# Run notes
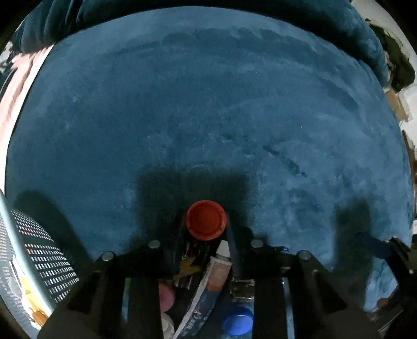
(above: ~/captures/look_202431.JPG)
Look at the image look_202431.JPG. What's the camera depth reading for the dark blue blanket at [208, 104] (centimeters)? 14.5 centimetres or so.
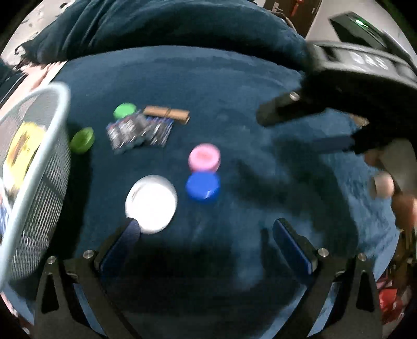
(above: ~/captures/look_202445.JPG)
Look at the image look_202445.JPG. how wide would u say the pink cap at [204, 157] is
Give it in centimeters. Best guess: 3.1 centimetres.
